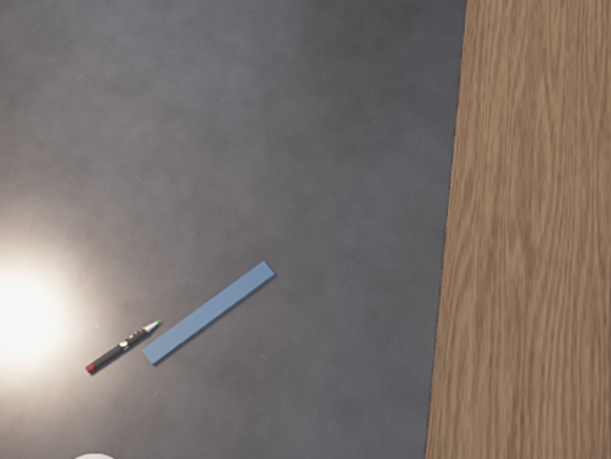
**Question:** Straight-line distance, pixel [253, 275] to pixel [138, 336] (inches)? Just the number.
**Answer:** 5.6

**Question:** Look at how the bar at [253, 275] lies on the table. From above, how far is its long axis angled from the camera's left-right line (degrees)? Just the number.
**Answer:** 40

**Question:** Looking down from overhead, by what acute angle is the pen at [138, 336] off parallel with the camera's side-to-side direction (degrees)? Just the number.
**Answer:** 38

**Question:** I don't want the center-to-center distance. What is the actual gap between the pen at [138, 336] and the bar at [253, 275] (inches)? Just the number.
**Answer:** 0.4

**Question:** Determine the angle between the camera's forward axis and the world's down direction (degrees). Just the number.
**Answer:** 24

